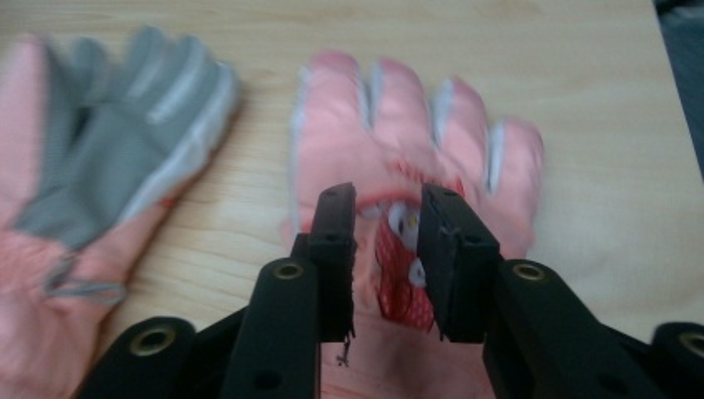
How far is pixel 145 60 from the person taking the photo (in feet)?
0.709

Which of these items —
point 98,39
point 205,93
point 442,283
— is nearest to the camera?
point 442,283

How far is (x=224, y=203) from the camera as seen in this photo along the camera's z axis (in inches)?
7.47

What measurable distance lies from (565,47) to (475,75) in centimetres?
5.5

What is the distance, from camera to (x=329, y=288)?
0.251 feet

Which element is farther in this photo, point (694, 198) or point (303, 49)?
point (303, 49)

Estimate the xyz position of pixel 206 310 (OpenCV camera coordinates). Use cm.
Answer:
(-6.6, 5.0, 16.3)

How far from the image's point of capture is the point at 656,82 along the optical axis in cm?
18.7

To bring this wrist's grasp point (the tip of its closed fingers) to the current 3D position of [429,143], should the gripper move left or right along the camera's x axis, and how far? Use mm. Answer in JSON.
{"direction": "right", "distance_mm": 24}

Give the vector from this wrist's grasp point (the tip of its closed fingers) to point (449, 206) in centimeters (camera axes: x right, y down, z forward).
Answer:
(1.5, -0.5, -2.3)

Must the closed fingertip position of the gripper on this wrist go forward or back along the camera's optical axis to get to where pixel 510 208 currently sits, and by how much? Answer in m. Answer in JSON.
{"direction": "forward", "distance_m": 0.023}

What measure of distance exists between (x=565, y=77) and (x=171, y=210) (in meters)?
0.226

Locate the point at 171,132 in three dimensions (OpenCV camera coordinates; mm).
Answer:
(-93, -35, 186)

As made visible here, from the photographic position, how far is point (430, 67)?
21.5 cm

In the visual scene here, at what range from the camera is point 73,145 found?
17.3 centimetres

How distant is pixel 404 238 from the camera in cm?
12.2

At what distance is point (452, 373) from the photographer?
13.1cm

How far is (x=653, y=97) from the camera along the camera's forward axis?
0.601 feet

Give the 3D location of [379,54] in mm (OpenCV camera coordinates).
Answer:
(18, -91, 227)

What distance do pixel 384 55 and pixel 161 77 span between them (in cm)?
13.3

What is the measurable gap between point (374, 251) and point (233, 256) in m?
0.086

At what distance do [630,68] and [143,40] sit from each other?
282 mm

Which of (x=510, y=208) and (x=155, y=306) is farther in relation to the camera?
(x=155, y=306)

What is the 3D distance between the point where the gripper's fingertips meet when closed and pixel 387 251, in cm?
1.2

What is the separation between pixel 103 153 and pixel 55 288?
0.214ft

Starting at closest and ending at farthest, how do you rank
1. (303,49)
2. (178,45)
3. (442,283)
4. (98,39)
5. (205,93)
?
(442,283) → (205,93) → (178,45) → (303,49) → (98,39)

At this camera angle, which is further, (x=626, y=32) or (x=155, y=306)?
(x=626, y=32)
